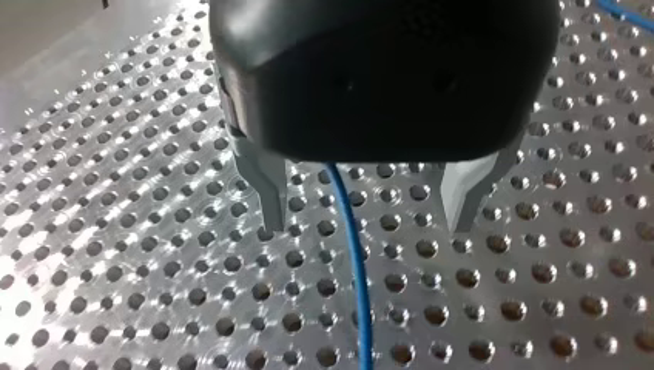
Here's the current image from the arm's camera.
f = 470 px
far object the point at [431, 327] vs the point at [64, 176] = the point at [64, 176]
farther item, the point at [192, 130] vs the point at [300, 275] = the point at [192, 130]
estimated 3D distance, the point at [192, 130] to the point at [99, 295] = 97 millimetres
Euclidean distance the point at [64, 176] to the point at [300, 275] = 151 millimetres
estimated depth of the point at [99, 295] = 213 millimetres
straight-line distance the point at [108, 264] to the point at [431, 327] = 150 millimetres
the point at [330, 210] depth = 214 millimetres
